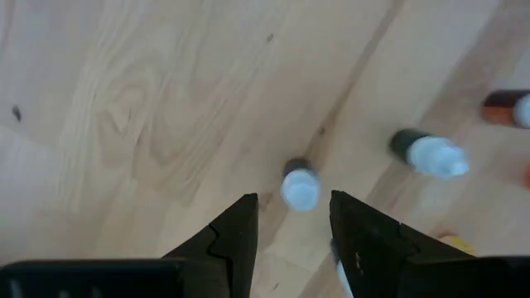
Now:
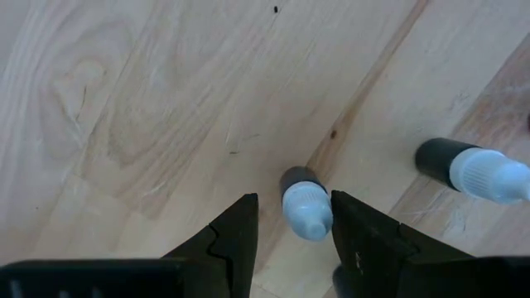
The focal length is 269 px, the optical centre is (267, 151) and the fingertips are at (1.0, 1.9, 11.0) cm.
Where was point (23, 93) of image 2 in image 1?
[86, 115]
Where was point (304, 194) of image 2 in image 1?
[300, 180]
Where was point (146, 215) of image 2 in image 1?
[182, 203]
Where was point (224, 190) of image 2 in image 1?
[240, 180]
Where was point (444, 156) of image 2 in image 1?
[407, 143]
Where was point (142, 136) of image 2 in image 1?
[174, 143]
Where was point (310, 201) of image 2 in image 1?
[305, 185]
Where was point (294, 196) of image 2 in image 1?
[291, 180]
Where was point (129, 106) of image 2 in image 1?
[163, 120]
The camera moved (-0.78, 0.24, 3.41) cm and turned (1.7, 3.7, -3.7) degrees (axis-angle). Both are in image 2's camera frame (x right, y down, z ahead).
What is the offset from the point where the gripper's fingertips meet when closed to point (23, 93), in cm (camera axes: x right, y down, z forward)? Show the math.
Match in image 1: (86, 115)
Lens distortion: small
Without the rotation = (86, 115) rotated by (-1.7, -3.7, 3.7) degrees = (63, 109)
Disparity in x = 63 - 23 = 40 px
Pixels from centre = 63 - 267 = -204 px
Depth = (focal length * move right - pixels from centre * move ahead) / disparity = (269 * (-0.78) - (-204) * 3.41) / 40 = (-209.82 - (-695.64)) / 40 = 485.82 / 40 = 12.1 cm
Right of the camera = (x - centre x) * depth / focal length = (23 - 267) * 12.1 / 269 = -11.0 cm
Down from the camera = (y - centre y) * depth / focal length = (93 - 151) * 12.1 / 269 = -2.6 cm
From the fingertips = (right, down, depth) - fingertips = (-11.0, -2.6, 12.1) - (1.0, 1.9, 11.0) = (-12.0, -4.5, 1.1) cm
Would closing now pinch that exact spot? no
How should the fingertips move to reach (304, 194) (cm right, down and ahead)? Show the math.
Match in image 1: (300, 180)
Lens distortion: small
Without the rotation = (300, 180) rotated by (-1.7, -3.7, 3.7) degrees = (280, 189)
Disparity in x = 280 - 304 = -24 px
Pixels from centre = 280 - 267 = 13 px
Depth = (focal length * move right - pixels from centre * move ahead) / disparity = (269 * (-0.78) - 13 * 3.41) / (-24) = (-209.82 - 44.33) / (-24) = -254.15 / (-24) = 10.6 cm
Right of the camera = (x - centre x) * depth / focal length = (304 - 267) * 10.6 / 269 = 1.5 cm
Down from the camera = (y - centre y) * depth / focal length = (194 - 151) * 10.6 / 269 = 1.7 cm
From the fingertips = (right, down, depth) - fingertips = (1.5, 1.7, 10.6) - (1.0, 1.9, 11.0) = (0.5, -0.2, -0.4) cm
Would closing now pinch that exact spot? yes
